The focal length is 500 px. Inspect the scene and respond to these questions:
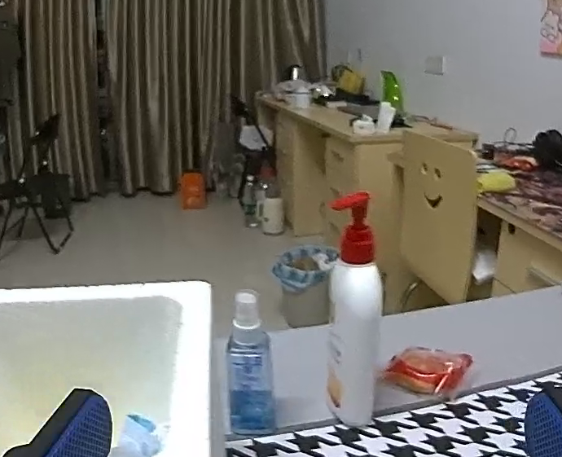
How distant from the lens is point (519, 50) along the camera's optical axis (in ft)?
5.362

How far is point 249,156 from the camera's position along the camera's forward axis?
323.4 centimetres

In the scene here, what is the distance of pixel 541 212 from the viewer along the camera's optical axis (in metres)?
0.965

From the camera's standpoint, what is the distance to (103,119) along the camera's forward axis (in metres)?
3.687

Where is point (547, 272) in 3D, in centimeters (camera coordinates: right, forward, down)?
(53.2, 90.2, 8.6)

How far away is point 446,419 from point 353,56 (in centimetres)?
310.9

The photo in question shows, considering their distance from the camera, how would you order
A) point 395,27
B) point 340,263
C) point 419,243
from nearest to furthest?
point 340,263 → point 419,243 → point 395,27

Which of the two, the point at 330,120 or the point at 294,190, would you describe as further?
the point at 294,190

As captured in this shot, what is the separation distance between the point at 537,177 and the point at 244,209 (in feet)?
7.302

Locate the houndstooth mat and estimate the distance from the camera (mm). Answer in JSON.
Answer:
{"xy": [476, 445], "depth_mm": 373}

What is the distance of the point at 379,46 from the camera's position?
2806 mm

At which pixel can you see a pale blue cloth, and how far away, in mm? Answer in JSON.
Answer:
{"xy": [142, 438], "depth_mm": 272}

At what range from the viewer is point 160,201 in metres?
3.611

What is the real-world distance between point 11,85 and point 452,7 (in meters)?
2.933

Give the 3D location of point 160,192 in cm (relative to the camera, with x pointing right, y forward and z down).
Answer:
(-92.2, 377.5, -27.6)

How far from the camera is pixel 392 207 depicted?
1.924 meters

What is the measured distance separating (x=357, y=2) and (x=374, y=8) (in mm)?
261

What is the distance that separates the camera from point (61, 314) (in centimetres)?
29.8
